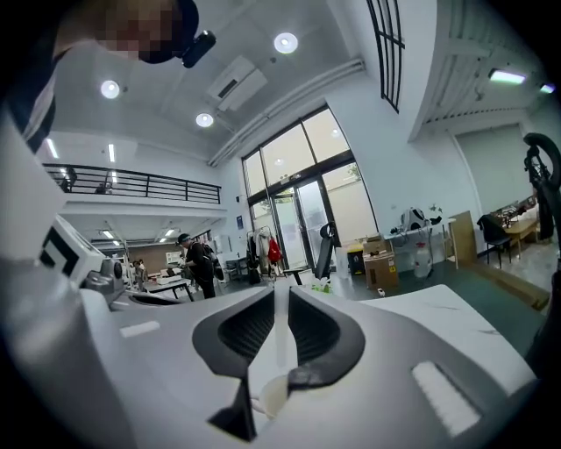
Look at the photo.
estimated depth of the spot at pixel (401, 171): 191 centimetres
nearer the camera, the spot at pixel (350, 217) or the spot at pixel (316, 188): the spot at pixel (350, 217)
camera range to the spot at pixel (337, 139): 281 centimetres
estimated depth of the spot at pixel (323, 155): 304 centimetres
